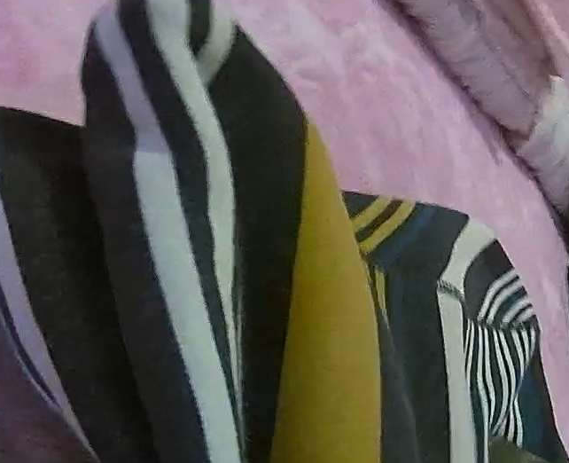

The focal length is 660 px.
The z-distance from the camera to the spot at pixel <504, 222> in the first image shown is 79 cm.
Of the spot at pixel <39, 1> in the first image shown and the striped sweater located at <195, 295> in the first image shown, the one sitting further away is the spot at pixel <39, 1> in the first image shown.
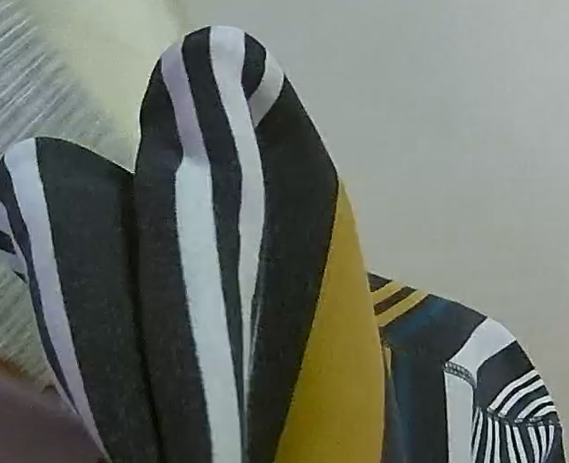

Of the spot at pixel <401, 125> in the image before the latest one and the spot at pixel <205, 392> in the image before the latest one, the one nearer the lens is the spot at pixel <205, 392> in the image before the latest one.
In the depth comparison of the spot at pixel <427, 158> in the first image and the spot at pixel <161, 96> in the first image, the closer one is the spot at pixel <161, 96> in the first image.
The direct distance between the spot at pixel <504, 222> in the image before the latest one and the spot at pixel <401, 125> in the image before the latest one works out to 29 cm.
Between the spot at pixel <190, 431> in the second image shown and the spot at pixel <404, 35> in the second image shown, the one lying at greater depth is the spot at pixel <404, 35> in the second image shown.
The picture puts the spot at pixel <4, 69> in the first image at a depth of 22 cm.
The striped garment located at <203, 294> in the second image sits 11 cm from the camera.
